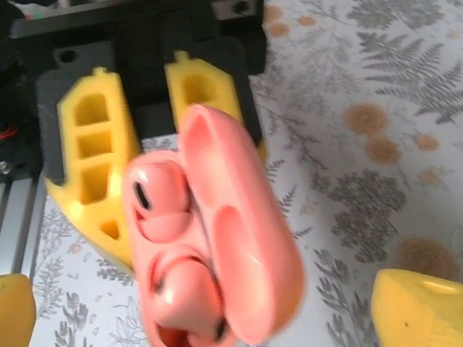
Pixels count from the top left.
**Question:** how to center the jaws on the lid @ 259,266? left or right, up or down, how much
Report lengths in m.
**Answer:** Go 0.011 metres to the right and 0.014 metres up.

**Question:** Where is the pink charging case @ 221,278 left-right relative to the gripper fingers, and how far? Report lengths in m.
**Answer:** Best guess: 0.004 metres to the right.

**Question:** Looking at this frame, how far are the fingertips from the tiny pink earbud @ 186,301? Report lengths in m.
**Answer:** My estimate: 0.006 metres.

